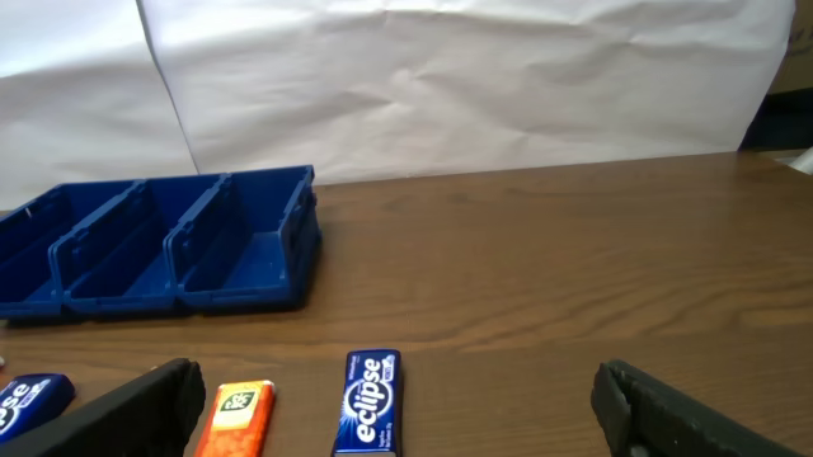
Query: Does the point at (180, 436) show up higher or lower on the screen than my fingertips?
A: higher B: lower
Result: B: lower
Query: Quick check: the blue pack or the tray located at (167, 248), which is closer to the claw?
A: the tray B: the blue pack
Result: B: the blue pack
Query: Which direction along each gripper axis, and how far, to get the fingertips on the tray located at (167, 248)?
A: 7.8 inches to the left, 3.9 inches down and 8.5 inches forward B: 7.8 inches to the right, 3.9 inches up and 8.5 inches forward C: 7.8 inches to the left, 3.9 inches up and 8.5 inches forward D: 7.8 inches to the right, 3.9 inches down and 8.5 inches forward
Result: A: 7.8 inches to the left, 3.9 inches down and 8.5 inches forward
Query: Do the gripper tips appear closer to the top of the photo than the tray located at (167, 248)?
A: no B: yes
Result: A: no
